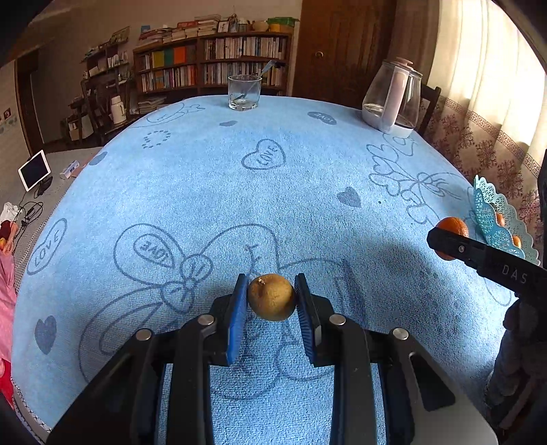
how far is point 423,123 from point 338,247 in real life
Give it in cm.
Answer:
around 128.1 cm
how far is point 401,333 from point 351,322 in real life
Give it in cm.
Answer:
around 2.1 cm
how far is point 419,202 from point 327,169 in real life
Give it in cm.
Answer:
around 14.2 cm
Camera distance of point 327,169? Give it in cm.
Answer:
around 26.7 cm
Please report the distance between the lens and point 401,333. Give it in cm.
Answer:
around 6.1 cm
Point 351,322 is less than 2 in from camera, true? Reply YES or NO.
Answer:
NO
